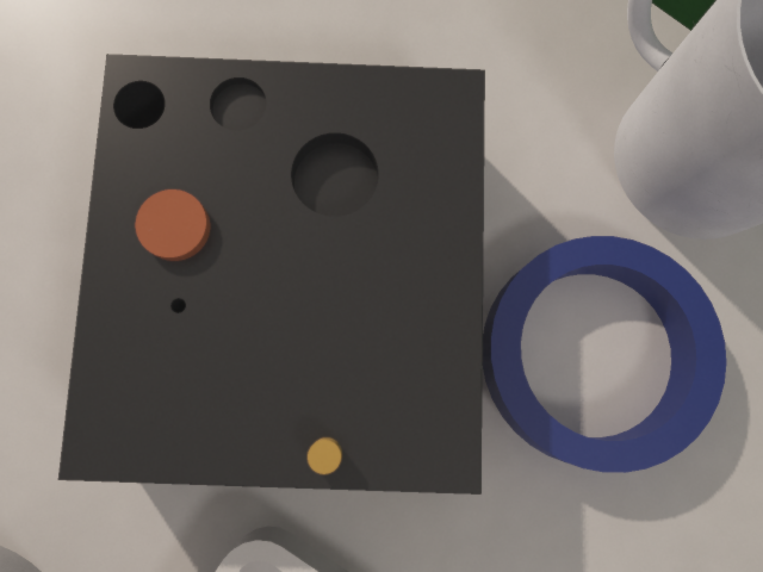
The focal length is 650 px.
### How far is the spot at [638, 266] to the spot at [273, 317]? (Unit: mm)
161 mm

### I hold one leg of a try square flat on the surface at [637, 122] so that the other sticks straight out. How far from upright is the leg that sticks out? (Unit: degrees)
88 deg

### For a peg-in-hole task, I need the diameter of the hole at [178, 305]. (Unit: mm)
6 mm

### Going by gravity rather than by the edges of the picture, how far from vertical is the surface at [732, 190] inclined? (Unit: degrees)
2 deg

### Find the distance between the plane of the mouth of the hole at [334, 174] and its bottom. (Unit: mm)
11 mm

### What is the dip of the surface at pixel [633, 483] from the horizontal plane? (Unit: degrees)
0 deg

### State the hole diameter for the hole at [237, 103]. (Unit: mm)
22 mm

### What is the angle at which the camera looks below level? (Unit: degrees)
80 deg

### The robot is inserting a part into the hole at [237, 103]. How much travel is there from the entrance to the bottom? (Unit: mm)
5 mm

